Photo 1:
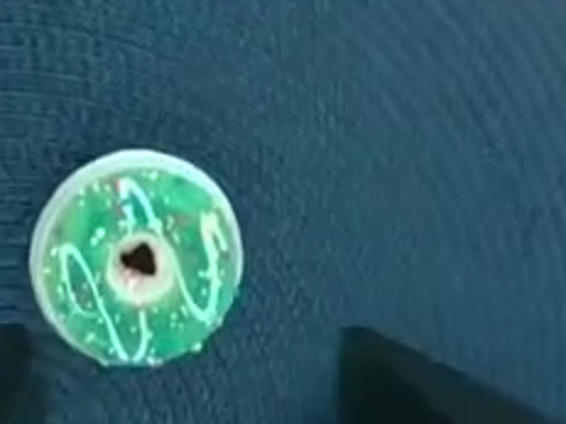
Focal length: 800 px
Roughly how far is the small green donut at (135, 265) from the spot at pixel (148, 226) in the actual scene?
0.9 cm

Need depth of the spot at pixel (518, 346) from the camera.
23.7 cm

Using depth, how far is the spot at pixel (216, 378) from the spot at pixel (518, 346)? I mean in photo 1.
8.6 cm

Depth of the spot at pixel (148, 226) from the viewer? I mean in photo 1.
18.0 cm

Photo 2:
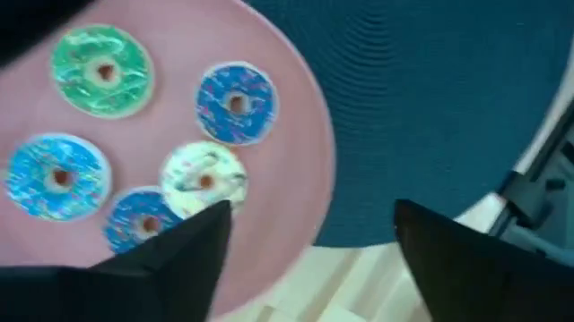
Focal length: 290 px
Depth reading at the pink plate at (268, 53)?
16.6 cm

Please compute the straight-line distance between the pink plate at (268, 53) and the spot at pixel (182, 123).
6.6 cm

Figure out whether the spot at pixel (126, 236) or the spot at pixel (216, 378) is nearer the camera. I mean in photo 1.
The spot at pixel (126, 236)

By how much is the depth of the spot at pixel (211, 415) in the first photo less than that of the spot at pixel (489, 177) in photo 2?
3.4 cm

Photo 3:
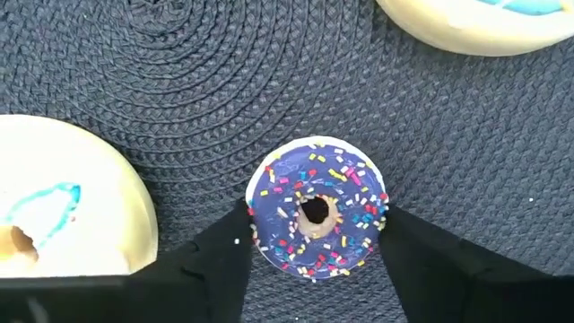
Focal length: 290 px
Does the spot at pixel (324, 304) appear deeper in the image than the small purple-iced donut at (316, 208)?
Yes

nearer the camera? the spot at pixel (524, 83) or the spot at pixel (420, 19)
The spot at pixel (420, 19)

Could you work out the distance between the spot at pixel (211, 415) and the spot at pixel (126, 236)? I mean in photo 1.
6.0 cm

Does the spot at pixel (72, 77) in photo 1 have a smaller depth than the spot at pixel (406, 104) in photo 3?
No

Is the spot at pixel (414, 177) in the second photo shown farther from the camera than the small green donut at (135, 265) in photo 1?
Yes

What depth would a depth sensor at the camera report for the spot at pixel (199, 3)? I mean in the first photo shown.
19.2 cm

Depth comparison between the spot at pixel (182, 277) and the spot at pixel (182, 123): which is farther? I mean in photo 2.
The spot at pixel (182, 123)

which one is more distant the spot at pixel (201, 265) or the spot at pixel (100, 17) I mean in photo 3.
The spot at pixel (100, 17)

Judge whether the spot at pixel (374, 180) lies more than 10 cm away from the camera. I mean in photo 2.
Yes

